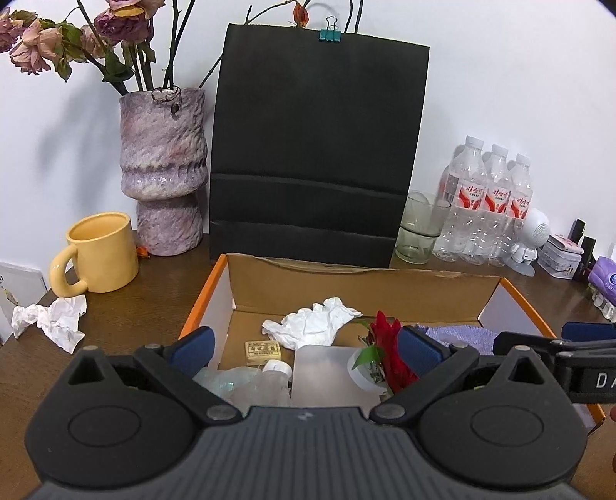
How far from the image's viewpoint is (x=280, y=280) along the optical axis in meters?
0.286

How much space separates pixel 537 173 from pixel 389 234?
401 millimetres

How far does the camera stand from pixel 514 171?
410 mm

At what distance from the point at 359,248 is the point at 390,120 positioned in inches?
6.74

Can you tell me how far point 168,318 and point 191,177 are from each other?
0.604 ft

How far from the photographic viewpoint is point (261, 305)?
300 mm

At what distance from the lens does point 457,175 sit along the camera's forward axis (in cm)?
40.6

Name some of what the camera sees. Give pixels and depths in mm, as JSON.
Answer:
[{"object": "yellow mug", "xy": [98, 254], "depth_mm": 274}, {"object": "small yellow label tag", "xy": [263, 351], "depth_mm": 244}, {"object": "frosted plastic container", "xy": [327, 375], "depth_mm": 192}, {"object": "black paper bag", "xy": [320, 154], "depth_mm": 327}]

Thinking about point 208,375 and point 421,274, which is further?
point 421,274

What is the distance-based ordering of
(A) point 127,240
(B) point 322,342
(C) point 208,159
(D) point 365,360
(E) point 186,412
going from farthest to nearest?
(C) point 208,159 → (A) point 127,240 → (B) point 322,342 → (D) point 365,360 → (E) point 186,412

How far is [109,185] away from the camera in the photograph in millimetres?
435

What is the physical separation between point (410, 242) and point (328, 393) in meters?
0.321

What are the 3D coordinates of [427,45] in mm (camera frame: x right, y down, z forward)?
(193, -339, 335)

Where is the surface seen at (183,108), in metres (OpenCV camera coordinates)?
(-0.152, -0.185, 0.299)

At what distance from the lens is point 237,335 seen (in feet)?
0.895

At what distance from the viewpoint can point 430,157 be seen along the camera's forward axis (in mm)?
435

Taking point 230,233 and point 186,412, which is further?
point 230,233

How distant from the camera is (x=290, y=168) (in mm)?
335
